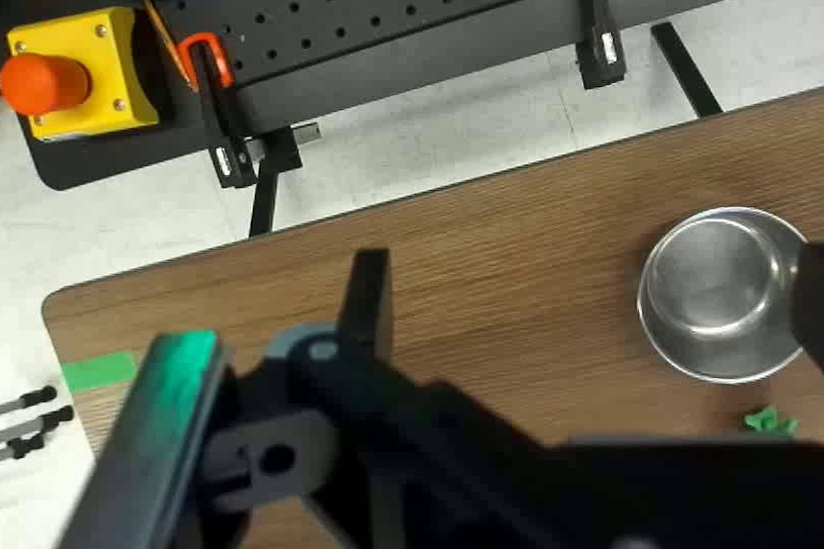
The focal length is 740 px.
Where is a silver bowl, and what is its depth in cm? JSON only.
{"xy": [711, 290], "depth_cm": 54.3}
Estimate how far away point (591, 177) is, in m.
0.539
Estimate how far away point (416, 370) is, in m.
0.578
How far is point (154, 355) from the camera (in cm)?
11.0
